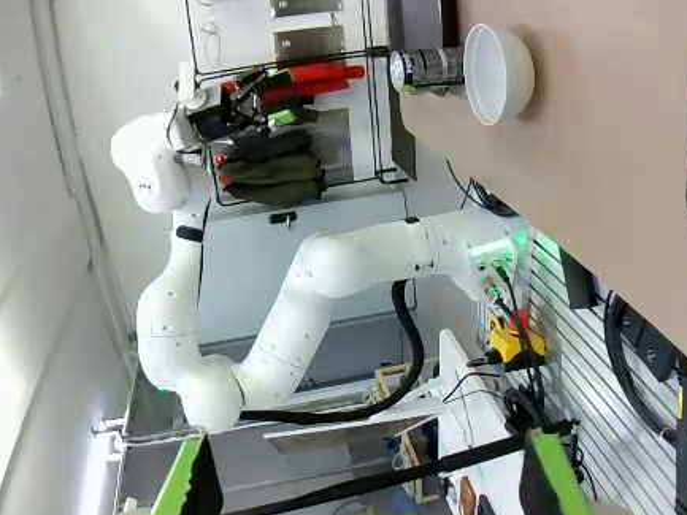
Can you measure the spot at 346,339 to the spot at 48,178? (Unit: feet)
9.3
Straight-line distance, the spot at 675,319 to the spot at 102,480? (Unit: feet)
11.5
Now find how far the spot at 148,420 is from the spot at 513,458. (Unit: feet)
10.9
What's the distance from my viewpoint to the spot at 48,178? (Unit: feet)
11.6
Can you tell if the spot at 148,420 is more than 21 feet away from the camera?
no
